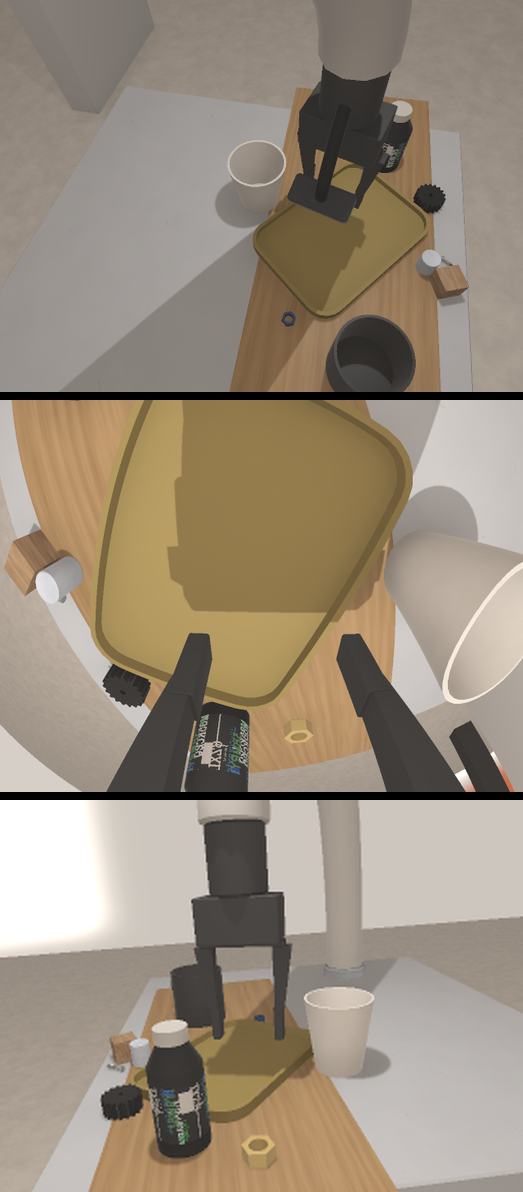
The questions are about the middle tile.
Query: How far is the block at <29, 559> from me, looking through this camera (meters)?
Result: 0.114
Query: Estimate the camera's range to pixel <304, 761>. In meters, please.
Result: 0.271
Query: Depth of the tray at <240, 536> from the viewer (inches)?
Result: 5.5
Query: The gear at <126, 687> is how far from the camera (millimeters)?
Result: 176
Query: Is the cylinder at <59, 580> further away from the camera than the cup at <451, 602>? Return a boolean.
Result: true
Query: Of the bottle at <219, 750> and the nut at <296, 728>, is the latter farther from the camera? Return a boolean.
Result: true
